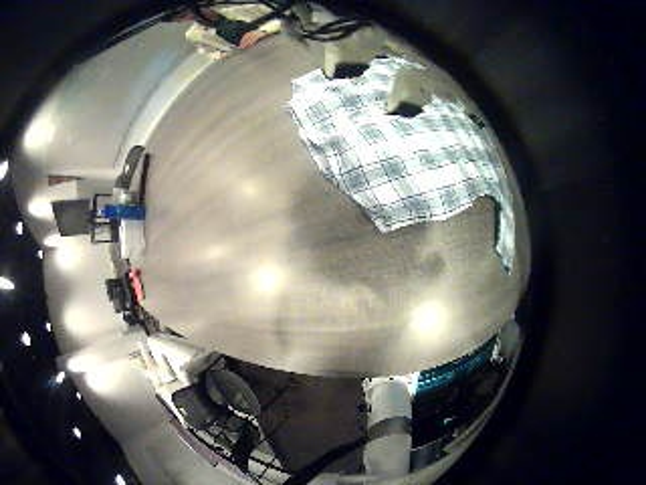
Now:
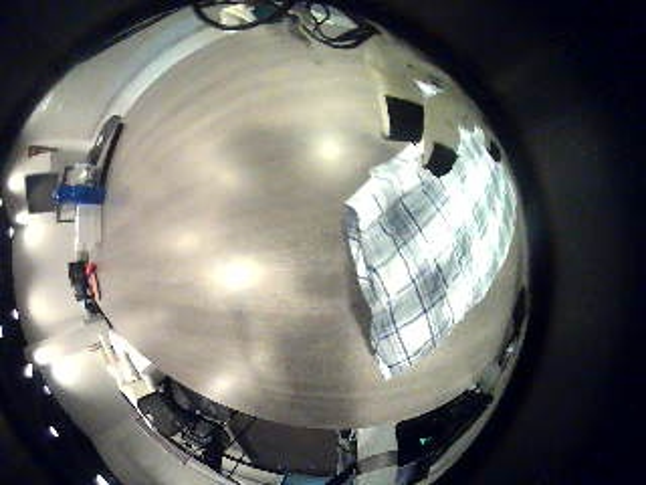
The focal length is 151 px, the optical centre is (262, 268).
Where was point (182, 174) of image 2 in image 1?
[208, 188]
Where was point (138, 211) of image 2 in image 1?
[178, 217]
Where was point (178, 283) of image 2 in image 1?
[211, 259]
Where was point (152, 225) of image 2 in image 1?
[191, 224]
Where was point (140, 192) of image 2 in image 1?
[178, 205]
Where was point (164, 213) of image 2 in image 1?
[199, 215]
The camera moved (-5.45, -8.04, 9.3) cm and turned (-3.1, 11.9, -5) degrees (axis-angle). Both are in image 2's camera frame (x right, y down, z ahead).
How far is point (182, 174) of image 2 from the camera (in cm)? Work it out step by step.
In image 1: (208, 188)
Lens distortion: too large to triangulate
Estimated depth ≈ 19.8 cm
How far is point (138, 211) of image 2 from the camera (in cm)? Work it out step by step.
In image 1: (178, 217)
Lens distortion: too large to triangulate
Estimated depth ≈ 25.9 cm
